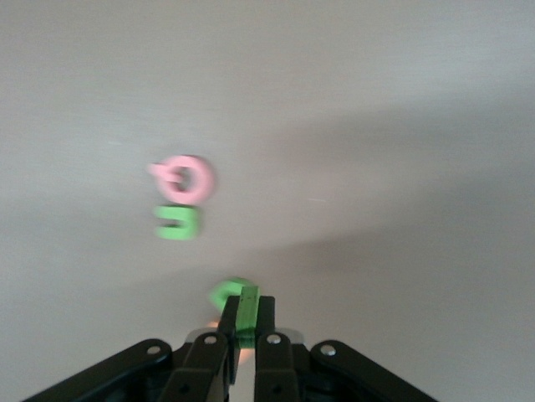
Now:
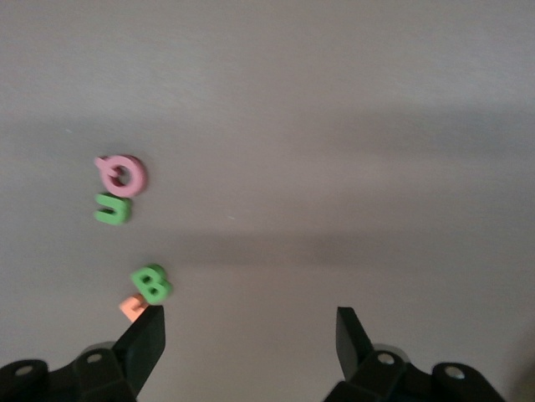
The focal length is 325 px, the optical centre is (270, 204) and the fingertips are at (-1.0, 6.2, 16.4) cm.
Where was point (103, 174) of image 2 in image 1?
[161, 182]
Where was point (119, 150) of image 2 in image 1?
[174, 151]
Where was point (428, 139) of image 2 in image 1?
out of view
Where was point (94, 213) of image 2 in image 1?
[159, 230]
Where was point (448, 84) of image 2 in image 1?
out of view
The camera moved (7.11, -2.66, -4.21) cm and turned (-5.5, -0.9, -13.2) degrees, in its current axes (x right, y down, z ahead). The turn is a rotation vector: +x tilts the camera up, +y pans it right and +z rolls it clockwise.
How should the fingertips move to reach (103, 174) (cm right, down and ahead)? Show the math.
Match in image 1: (161, 182)
Lens distortion: small
With the camera's turn undone = (161, 182) rotated by (5.5, 0.9, 13.2) degrees = (177, 127)
Disparity in x = 177 − 103 = 74 px
Pixels from centre = 177 − 270 = -93 px
Depth = (focal length × move right − pixels from centre × move ahead) / disparity = (325 × 7.11 − (-93) × (-4.21)) / 74 = (2310.75 − 391.53) / 74 = 1919.22 / 74 = 25.9 cm
Right of the camera = (x − centre x) × depth / focal length = (103 − 270) × 25.9 / 325 = -13.3 cm
Down from the camera = (y − centre y) × depth / focal length = (174 − 204) × 25.9 / 325 = -2.4 cm
Offset = (right, down, depth) − fingertips = (-13.3, -2.4, 25.9) − (-1.0, 6.2, 16.4) = (-12.3, -8.6, 9.5) cm
Between the fingers? no
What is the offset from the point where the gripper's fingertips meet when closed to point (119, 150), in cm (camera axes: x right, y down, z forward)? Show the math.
Match in image 1: (174, 151)
Lens distortion: small
With the camera's turn undone = (174, 151) rotated by (5.5, 0.9, 13.2) degrees = (196, 98)
Disparity in x = 196 − 119 = 77 px
Pixels from centre = 196 − 270 = -74 px
Depth = (focal length × move right − pixels from centre × move ahead) / disparity = (325 × 7.11 − (-74) × (-4.21)) / 77 = (2310.75 − 311.54) / 77 = 1999.21 / 77 = 26.0 cm
Right of the camera = (x − centre x) × depth / focal length = (119 − 270) × 26.0 / 325 = -12.1 cm
Down from the camera = (y − centre y) × depth / focal length = (150 − 204) × 26.0 / 325 = -4.3 cm
Offset = (right, down, depth) − fingertips = (-12.1, -4.3, 26.0) − (-1.0, 6.2, 16.4) = (-11.1, -10.5, 9.6) cm
Between the fingers? no
